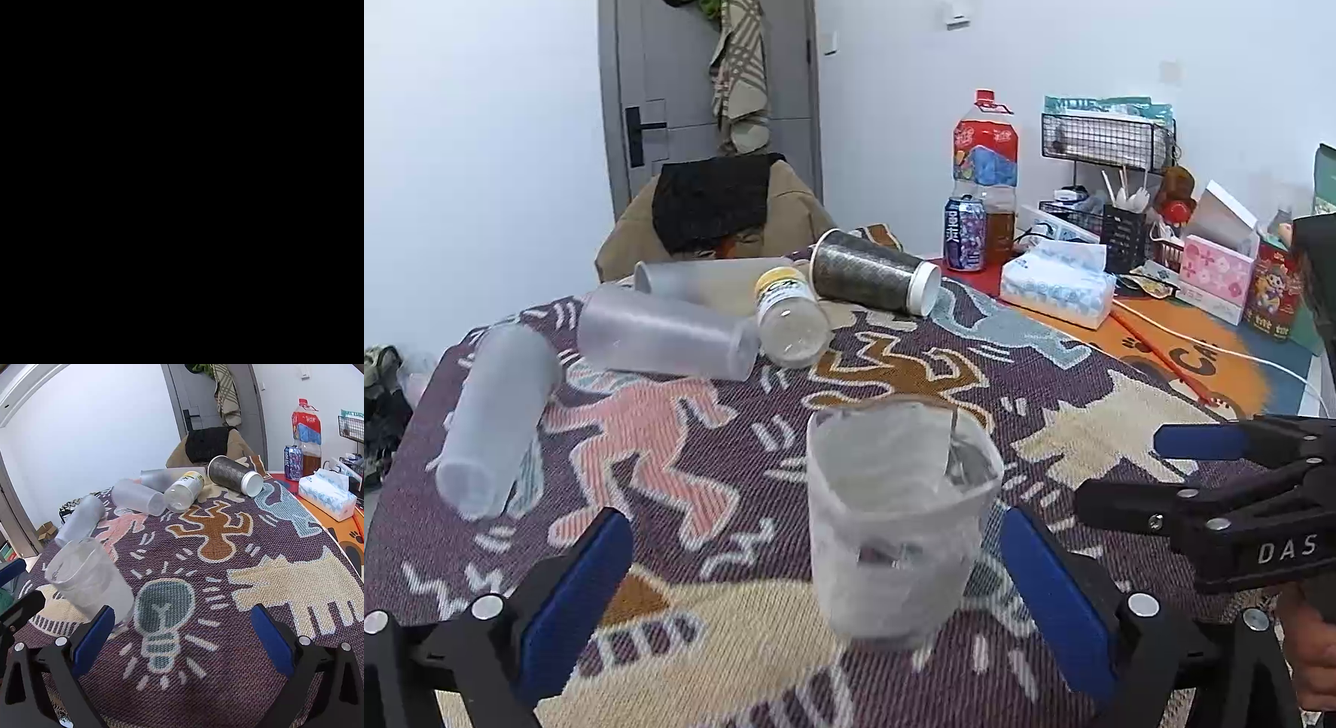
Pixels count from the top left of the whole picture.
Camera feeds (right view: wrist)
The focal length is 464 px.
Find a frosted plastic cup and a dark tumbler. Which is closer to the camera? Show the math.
Frosted plastic cup: pixel (670, 334), depth ≈ 38.8 cm
Dark tumbler: pixel (875, 272), depth ≈ 49.7 cm
Compare the depths: 38.8 < 49.7
Answer: frosted plastic cup
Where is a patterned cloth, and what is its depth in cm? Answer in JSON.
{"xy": [739, 711], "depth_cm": 15.8}
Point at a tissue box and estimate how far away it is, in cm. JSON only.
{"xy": [1056, 283], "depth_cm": 50.0}
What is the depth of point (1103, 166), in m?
0.681
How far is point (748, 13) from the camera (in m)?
1.312
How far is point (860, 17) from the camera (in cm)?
130.6
